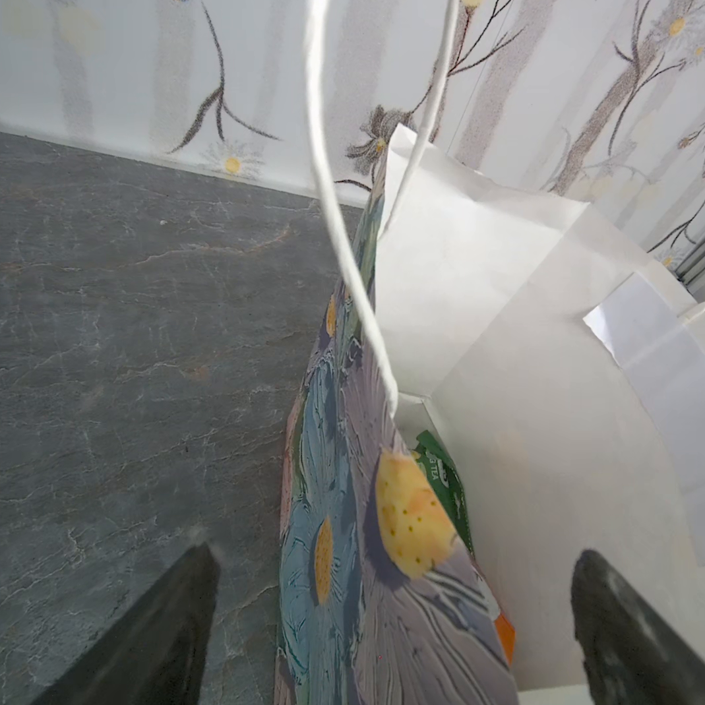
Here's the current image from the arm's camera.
Q1. right shift needed to reach the green packet at pixel (430, 456)? Reply YES or NO.
A1. YES

Q2. Is the green packet at pixel (430, 456) beyond where the jaws end up after a 30 centimeters advance along their pointing direction? Reply YES or NO.
A2. NO

